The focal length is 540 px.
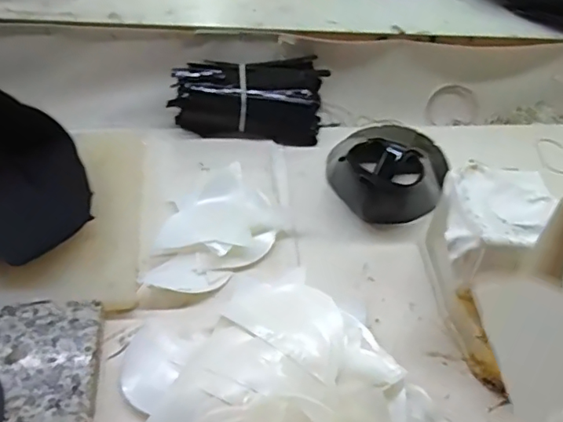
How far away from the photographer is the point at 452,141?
0.829 meters

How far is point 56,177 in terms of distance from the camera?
65.2 cm

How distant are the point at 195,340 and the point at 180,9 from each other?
0.582 metres

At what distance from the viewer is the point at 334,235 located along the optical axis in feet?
2.172

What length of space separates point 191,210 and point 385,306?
0.252 m

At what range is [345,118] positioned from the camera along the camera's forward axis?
0.894m

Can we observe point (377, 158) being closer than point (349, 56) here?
Yes

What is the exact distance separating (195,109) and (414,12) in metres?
0.430

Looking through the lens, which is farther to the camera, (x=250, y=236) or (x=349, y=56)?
(x=349, y=56)

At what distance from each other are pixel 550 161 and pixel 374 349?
480mm

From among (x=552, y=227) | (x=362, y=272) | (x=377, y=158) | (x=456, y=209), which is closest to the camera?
(x=552, y=227)

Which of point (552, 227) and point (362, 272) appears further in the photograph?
point (362, 272)

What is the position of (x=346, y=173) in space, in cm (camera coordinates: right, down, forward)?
(8.1, -4.6, 67.5)

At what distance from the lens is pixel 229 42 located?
0.829 metres

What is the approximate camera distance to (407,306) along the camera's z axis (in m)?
0.589

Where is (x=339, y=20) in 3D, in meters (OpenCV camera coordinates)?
(0.095, -0.310, 0.882)

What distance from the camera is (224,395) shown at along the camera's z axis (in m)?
0.469

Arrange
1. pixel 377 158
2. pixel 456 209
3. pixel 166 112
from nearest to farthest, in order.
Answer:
pixel 456 209 < pixel 377 158 < pixel 166 112

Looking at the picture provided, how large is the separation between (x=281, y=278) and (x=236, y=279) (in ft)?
0.160

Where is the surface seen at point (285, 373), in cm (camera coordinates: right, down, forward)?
(0.4, 14.4, 47.9)

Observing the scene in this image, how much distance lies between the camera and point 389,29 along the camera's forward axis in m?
0.867

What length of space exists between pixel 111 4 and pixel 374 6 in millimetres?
434

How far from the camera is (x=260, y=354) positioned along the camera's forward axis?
1.635 feet
